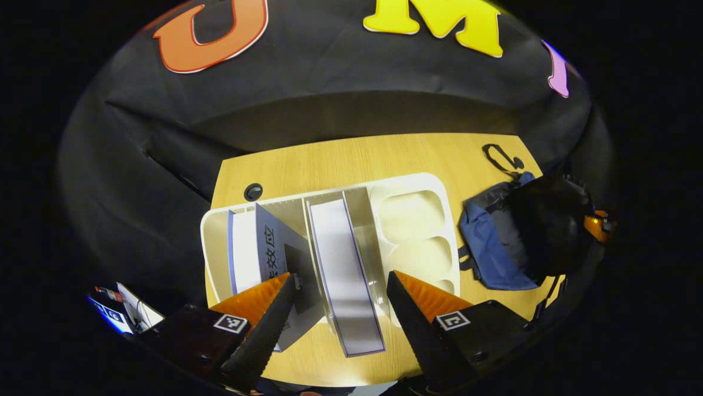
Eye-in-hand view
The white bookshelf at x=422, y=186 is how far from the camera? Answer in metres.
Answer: about 0.211 meters
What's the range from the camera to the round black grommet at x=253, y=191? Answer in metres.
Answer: about 0.414 meters
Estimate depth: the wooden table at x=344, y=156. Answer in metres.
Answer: about 0.460 meters
